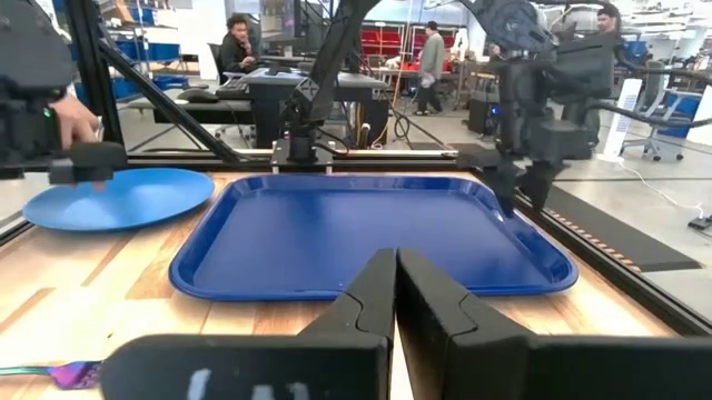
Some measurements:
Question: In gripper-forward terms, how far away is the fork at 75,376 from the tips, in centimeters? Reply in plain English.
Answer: The remaining forward travel before the fingers are even with the fork at 75,376 is 11.4 centimeters.

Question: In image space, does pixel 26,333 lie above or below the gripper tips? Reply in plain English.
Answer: In the photo, pixel 26,333 is below the gripper tips.

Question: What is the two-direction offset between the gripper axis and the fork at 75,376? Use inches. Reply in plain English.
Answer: In the gripper's frame, pointing the fingers straight at the fork at 75,376 calls for a shift of 8.8 inches left and 6.4 inches down.

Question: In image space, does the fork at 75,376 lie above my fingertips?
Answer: No.

